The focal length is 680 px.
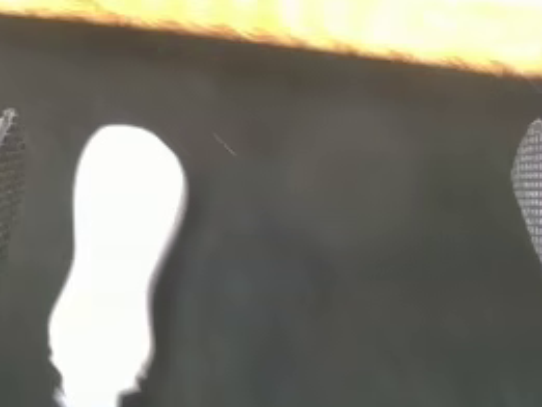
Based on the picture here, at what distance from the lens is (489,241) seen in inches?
14.08

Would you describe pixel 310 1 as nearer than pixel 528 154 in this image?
No

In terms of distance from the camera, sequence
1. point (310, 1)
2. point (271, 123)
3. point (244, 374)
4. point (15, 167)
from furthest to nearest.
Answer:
point (271, 123)
point (310, 1)
point (244, 374)
point (15, 167)

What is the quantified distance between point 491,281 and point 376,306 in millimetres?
59

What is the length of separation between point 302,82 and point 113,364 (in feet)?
0.62

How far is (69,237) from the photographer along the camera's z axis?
0.36 m

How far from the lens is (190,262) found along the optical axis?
35.6 centimetres

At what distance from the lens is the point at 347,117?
0.39 m

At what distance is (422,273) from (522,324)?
53 millimetres

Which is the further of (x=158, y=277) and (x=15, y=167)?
(x=158, y=277)

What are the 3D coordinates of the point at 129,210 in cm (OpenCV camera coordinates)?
(-7.1, 0.3, 33.3)

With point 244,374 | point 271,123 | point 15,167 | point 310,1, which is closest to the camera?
point 15,167

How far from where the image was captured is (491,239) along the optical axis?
14.10 inches

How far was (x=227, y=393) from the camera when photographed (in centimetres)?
33.3

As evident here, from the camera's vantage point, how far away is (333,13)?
368mm

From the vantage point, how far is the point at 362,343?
34.1 cm

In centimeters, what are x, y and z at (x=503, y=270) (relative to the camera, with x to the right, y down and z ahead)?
(11.7, 3.4, 35.2)

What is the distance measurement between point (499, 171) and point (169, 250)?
0.18 meters

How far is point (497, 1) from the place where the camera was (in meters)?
0.34

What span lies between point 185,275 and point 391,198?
0.12 meters

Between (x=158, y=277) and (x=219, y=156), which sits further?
(x=219, y=156)

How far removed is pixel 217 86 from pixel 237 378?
166mm

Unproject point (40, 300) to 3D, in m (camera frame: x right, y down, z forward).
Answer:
(-0.122, 0.051, 0.350)
